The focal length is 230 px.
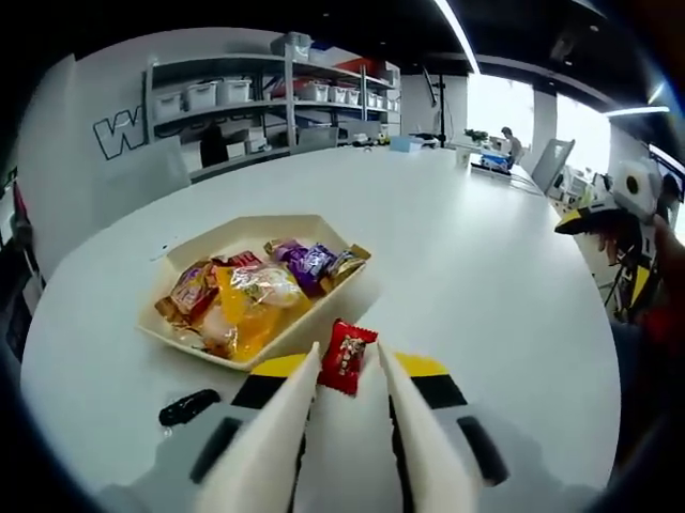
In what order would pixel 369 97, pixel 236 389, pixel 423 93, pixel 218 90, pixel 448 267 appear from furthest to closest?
pixel 423 93
pixel 369 97
pixel 218 90
pixel 448 267
pixel 236 389

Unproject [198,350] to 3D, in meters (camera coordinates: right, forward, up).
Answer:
(-0.091, 0.108, -0.057)

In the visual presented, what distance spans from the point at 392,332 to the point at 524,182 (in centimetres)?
90.3

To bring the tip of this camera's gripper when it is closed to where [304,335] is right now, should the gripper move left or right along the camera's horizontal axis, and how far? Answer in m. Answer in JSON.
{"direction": "left", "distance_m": 0.028}

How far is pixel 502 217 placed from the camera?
0.342 meters

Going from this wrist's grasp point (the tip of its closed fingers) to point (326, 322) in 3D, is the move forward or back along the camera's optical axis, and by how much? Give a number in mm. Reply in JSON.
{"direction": "forward", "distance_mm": 43}

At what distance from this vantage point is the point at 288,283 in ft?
0.517

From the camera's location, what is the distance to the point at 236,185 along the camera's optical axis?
0.597m

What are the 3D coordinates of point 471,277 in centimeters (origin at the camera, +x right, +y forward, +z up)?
(12.7, 20.6, -2.1)

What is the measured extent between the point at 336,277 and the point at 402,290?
2.67 inches

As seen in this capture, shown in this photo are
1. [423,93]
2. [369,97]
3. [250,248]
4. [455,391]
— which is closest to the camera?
[455,391]

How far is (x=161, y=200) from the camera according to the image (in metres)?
0.608

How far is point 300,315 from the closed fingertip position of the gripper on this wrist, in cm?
4.7

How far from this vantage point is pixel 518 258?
230mm

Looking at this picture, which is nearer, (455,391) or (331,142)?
(455,391)

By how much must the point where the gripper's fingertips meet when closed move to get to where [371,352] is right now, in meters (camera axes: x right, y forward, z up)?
(0.020, 0.020, -0.014)

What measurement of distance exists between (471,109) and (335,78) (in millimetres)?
3358

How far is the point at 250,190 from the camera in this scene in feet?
1.688

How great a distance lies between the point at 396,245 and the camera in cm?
26.3

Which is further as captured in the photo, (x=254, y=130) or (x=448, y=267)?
(x=254, y=130)

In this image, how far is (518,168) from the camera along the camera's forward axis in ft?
3.545

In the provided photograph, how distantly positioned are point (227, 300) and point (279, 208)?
0.281 metres

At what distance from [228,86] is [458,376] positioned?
2.321 metres

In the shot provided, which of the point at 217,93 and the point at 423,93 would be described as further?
the point at 423,93

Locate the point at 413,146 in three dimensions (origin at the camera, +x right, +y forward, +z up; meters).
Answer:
(0.397, 1.192, 0.655)

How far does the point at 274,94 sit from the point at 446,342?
320.7cm

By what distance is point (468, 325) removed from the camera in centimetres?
15.5
